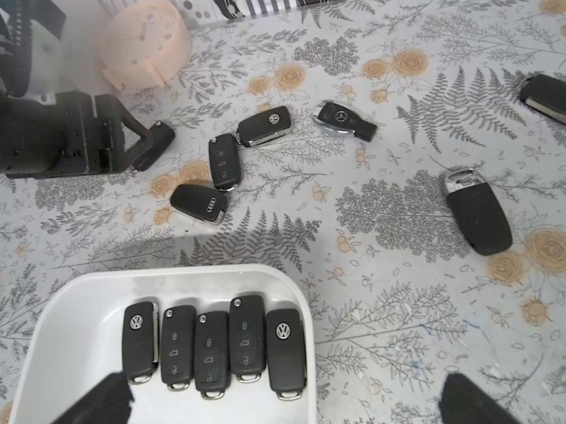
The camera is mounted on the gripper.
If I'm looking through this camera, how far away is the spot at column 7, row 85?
approx. 23.4cm
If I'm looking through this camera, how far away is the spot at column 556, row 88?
approx. 32.2cm
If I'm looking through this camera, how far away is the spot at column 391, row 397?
approx. 27.1cm
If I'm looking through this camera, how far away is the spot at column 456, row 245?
approx. 30.3cm
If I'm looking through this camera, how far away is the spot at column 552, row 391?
approx. 25.1cm
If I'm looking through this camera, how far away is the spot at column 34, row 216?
approx. 42.0cm
